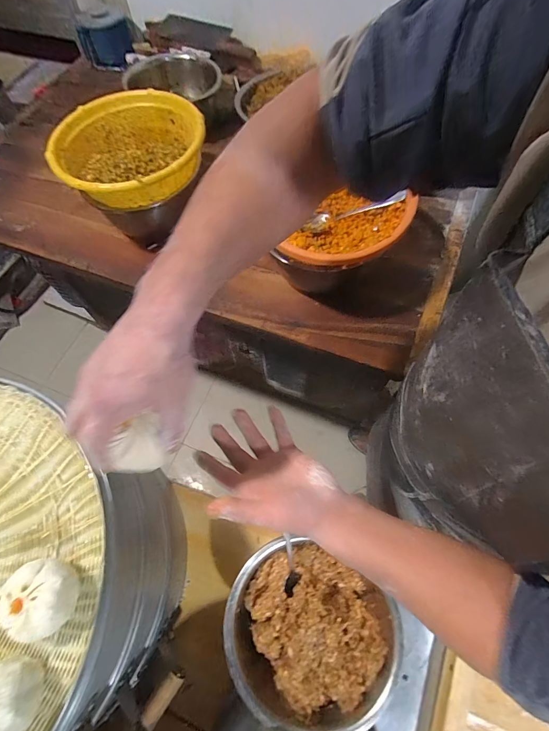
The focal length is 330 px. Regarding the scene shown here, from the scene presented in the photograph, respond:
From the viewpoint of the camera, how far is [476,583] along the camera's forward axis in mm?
287

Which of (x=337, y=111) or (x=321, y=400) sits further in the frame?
(x=321, y=400)

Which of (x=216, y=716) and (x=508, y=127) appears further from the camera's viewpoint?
(x=216, y=716)

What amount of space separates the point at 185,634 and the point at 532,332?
2.269 feet

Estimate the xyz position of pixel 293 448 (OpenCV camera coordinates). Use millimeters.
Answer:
(22, 106, 384)

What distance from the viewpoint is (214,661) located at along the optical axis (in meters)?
0.525

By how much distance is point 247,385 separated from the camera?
1480 mm

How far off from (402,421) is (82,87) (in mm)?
1533

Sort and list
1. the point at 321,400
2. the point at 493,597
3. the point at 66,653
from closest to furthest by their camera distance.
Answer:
the point at 493,597
the point at 66,653
the point at 321,400

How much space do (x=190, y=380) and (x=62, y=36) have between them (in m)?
1.976

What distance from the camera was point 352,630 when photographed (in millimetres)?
461

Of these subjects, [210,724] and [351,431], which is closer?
[210,724]

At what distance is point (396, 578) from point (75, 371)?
6.355 feet

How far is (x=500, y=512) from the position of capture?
26.7cm

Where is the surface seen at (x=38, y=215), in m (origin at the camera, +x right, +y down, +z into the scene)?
(-0.635, -0.388, 0.923)

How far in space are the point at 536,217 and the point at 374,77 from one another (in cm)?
15.2

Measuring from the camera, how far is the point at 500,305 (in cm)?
23.9

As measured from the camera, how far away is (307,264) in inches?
23.55

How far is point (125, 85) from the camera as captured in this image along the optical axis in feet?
3.442

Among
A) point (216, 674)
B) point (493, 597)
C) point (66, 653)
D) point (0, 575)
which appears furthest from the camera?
point (216, 674)

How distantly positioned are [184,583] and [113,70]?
5.174ft

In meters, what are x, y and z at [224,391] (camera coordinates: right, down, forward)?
(-0.224, 0.139, 1.455)

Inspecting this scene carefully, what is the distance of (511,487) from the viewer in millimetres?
250
